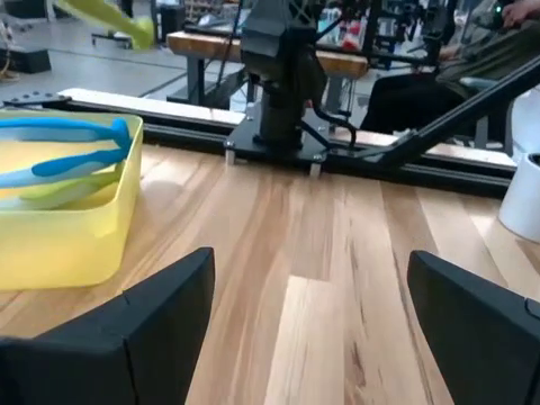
I need to know if the spot at (390, 375) is closer than 490 mm to the camera.
Yes
So how far away from us is the spot at (29, 299) in this picture? Use a full sentence.
The camera sees the spot at (29, 299) at a depth of 250 mm.
Could you estimate how far the spot at (127, 61) is from the camera? Use a full sentence.
The photo places the spot at (127, 61) at a depth of 4668 mm.
